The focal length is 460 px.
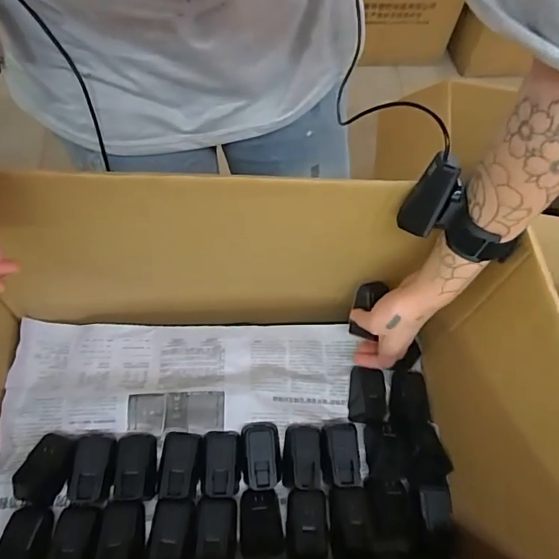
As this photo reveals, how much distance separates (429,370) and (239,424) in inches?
9.48

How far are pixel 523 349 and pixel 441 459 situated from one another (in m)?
0.193

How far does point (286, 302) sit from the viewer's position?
2.015ft

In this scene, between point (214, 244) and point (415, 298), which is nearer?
point (415, 298)

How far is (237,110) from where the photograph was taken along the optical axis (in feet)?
1.603

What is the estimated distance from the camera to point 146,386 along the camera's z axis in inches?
21.72

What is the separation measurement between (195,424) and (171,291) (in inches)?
7.00

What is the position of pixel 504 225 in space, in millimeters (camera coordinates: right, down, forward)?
(175, -41, 352)

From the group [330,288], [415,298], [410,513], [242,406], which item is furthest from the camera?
[330,288]

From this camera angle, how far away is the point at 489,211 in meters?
0.352

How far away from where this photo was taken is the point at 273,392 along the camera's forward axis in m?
0.553

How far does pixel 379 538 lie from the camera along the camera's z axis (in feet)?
1.536

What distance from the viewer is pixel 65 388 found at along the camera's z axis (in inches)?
21.71

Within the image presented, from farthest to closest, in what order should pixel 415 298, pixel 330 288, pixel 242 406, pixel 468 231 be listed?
pixel 330 288 → pixel 242 406 → pixel 415 298 → pixel 468 231

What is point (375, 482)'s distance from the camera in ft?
1.640

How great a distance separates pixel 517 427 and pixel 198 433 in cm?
33.0

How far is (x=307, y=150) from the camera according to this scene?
1.893 ft

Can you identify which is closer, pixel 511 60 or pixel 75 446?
pixel 75 446

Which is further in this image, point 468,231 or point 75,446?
point 75,446

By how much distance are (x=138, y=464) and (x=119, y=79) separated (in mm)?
385

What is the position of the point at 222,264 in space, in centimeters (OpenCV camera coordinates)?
(-7.5, -1.9, 61.0)

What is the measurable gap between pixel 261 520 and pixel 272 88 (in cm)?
46.1

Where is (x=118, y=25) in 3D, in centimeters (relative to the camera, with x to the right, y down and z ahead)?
(-12.7, -20.1, 36.8)
